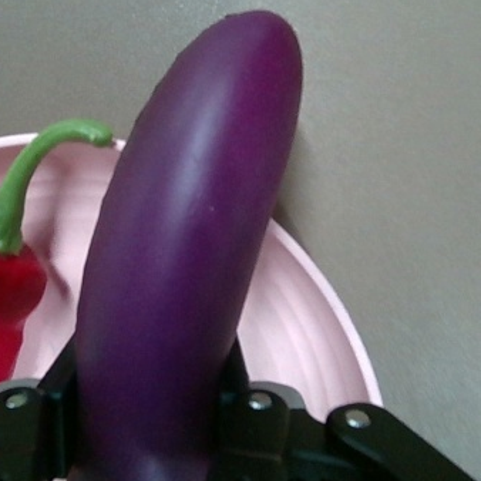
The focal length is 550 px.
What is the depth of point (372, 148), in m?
0.181
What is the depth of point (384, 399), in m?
0.179
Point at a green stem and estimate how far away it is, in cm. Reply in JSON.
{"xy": [10, 205], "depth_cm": 16.2}
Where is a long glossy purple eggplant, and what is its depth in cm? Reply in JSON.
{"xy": [185, 252], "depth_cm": 10.7}
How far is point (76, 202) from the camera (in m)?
0.186
